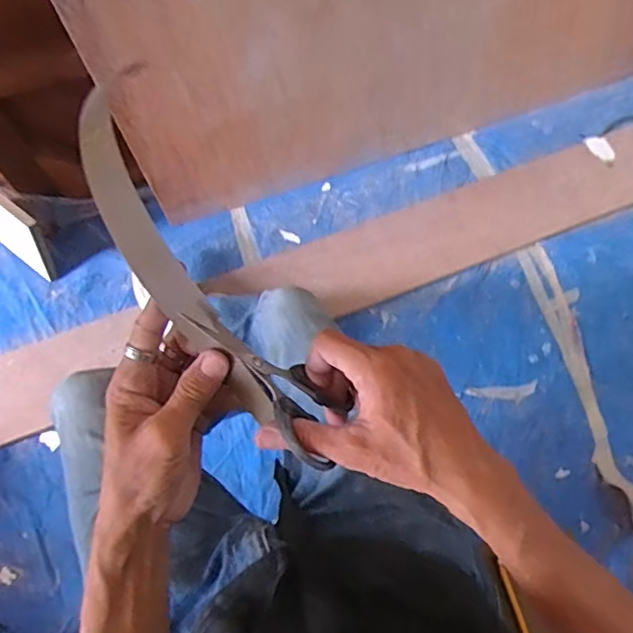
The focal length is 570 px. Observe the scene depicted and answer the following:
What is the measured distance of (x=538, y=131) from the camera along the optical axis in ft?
4.294

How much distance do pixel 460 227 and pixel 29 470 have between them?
3.233 ft

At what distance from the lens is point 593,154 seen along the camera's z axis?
1.271 m

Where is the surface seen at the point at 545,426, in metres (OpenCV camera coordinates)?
(0.446, 0.213, 1.085)

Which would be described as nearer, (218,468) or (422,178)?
(218,468)

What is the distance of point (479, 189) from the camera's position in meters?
1.275

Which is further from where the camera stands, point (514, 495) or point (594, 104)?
point (594, 104)

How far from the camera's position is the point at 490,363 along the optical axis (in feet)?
3.712

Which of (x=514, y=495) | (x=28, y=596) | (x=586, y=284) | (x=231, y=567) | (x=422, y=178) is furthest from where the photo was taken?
(x=422, y=178)

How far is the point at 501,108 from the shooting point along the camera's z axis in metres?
1.285

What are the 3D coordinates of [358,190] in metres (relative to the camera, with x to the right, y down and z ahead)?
(0.096, -0.286, 1.286)

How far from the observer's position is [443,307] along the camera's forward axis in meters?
1.174

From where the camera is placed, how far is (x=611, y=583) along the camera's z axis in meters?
0.321

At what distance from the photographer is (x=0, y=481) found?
1.090m

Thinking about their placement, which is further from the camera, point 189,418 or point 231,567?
point 231,567

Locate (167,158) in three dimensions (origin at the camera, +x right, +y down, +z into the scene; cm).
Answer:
(-29.6, -31.5, 114.7)

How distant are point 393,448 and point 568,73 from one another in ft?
4.096

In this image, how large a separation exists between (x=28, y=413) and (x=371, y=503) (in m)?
0.836

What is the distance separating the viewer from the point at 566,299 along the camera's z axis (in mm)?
1160

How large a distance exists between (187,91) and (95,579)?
0.925m

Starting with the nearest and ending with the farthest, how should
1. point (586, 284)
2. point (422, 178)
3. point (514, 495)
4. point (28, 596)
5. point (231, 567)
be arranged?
point (514, 495)
point (231, 567)
point (28, 596)
point (586, 284)
point (422, 178)

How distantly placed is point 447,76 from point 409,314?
51.5 cm

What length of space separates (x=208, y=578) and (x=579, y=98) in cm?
132.0
